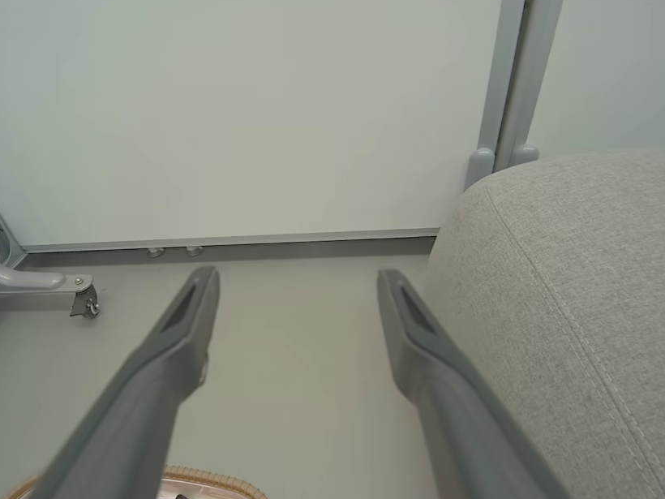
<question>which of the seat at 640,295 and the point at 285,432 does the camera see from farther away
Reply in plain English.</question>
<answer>the point at 285,432</answer>
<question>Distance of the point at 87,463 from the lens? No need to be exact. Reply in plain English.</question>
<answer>The point at 87,463 sits about 6 cm away.</answer>
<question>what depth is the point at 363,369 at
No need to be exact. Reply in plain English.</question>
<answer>Estimated at 63 cm.</answer>
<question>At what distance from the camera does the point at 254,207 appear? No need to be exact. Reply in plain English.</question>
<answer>75 cm or so.</answer>
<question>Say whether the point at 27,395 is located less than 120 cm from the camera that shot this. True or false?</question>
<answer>true</answer>
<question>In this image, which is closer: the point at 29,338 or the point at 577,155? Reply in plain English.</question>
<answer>The point at 577,155, it seems.</answer>
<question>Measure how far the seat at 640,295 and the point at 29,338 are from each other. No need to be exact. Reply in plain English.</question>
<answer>About 90 cm apart.</answer>
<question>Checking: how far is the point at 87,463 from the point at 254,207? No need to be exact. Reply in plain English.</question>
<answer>Estimated: 72 cm.</answer>
